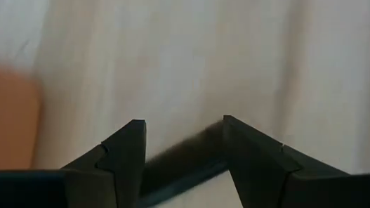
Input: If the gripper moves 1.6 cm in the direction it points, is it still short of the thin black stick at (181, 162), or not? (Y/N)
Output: Y.
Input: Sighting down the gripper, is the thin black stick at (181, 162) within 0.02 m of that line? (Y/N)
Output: N.
